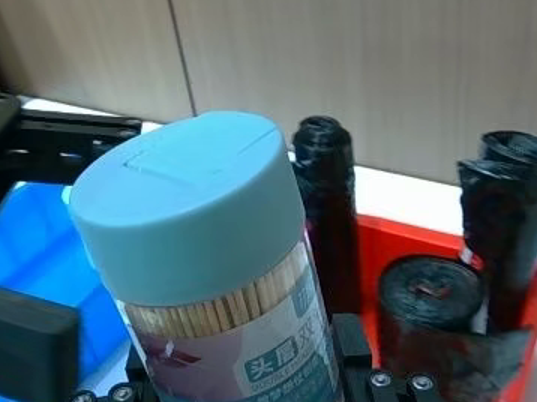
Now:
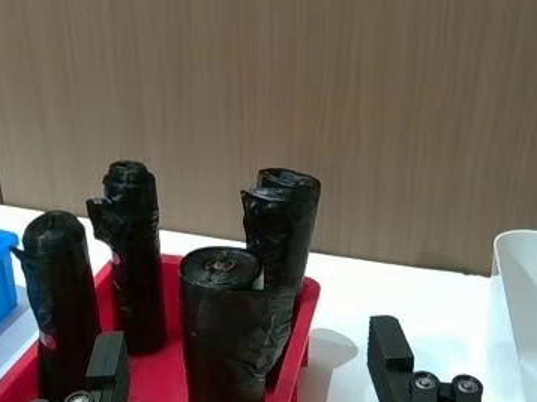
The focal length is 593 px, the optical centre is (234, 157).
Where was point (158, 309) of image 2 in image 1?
[354, 276]
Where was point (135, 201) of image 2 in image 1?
[328, 167]
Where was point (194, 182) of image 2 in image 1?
[398, 117]
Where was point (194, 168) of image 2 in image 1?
[399, 102]
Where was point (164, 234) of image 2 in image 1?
[363, 172]
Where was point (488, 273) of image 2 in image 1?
out of view
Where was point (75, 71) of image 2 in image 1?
out of view
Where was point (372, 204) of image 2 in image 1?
out of view
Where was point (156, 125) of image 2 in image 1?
[355, 53]
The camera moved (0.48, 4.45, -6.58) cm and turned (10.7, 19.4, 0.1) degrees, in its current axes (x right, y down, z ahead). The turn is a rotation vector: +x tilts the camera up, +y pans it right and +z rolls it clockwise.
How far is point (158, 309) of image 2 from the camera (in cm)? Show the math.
Same point in image 1: (354, 276)
Lens distortion: small
Corrected for the turn = (354, 276) rotated by (-10.7, -19.4, -0.1) degrees = (152, 396)
Parallax in y = 396 - 309 = 87 px
Pixels from centre = 396 - 157 = 239 px
Depth = (focal length * move down - pixels from centre * move ahead) / parallax = (593 * 4.45 - 239 * (-6.58)) / 87 = (2638.85 - (-1572.62)) / 87 = 4211.47 / 87 = 48.4 cm
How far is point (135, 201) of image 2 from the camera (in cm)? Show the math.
Same point in image 1: (328, 167)
Lens distortion: small
Corrected for the turn = (328, 167) rotated by (-10.7, -19.4, -0.1) degrees = (125, 281)
Parallax in y = 281 - 201 = 80 px
Pixels from centre = 281 - 157 = 124 px
Depth = (focal length * move down - pixels from centre * move ahead) / parallax = (593 * 4.45 - 124 * (-6.58)) / 80 = (2638.85 - (-815.92)) / 80 = 3454.77 / 80 = 43.2 cm
